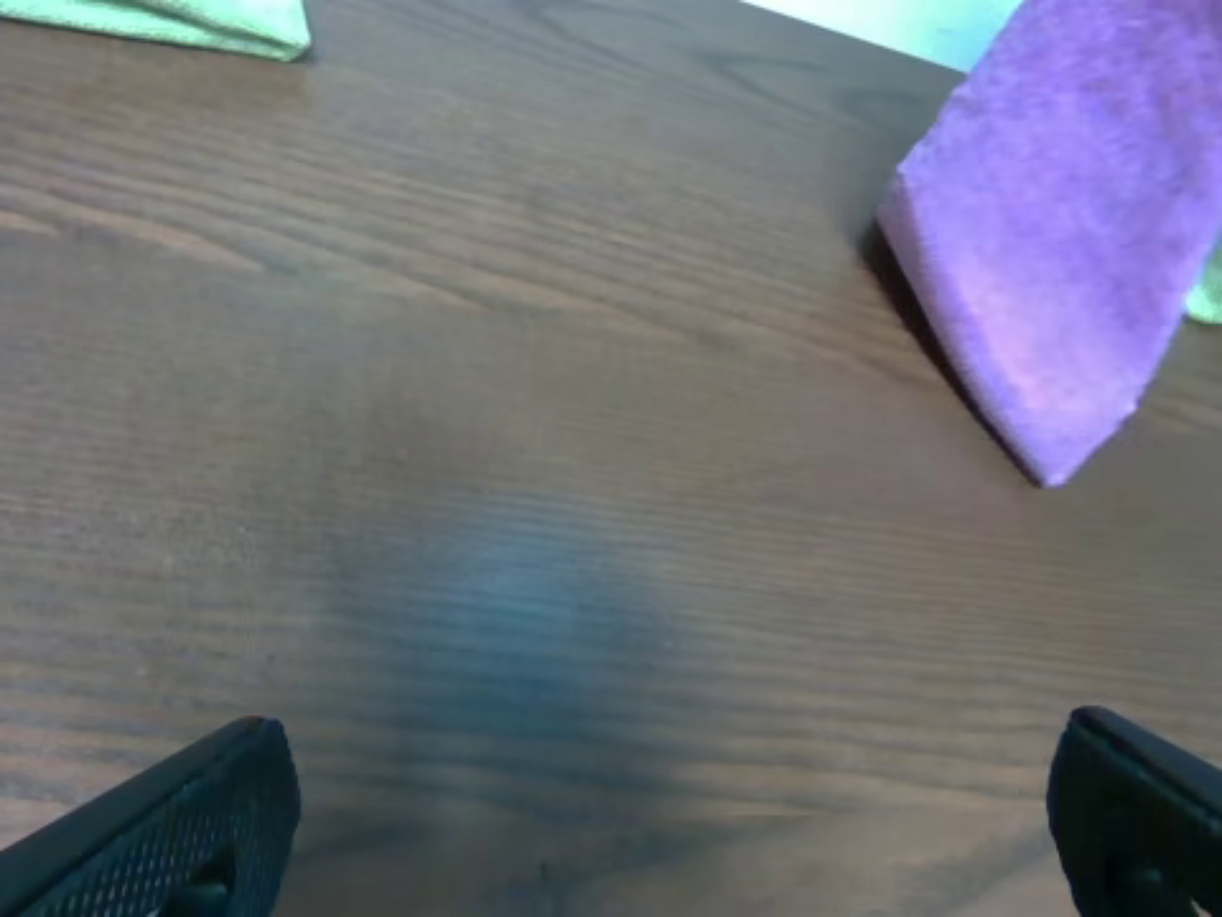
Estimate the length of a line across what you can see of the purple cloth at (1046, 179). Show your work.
Physical size ≈ 12.5 cm
Edge pixels: (935, 127), (1204, 254)
Size in pixels = sqrt((1204 - 935)^2 + (254 - 127)^2) = 297 px
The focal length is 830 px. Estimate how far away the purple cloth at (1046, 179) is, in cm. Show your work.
Depth = focal length * physical size / size in pixels = 830 * 12.5 / 297 = 34.9 cm
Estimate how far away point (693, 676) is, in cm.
24.7
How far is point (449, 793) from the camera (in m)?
0.206
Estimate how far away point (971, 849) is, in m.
0.242
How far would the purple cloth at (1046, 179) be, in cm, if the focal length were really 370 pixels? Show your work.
Depth = focal length * physical size / size in pixels = 370 * 12.5 / 297 = 15.6 cm
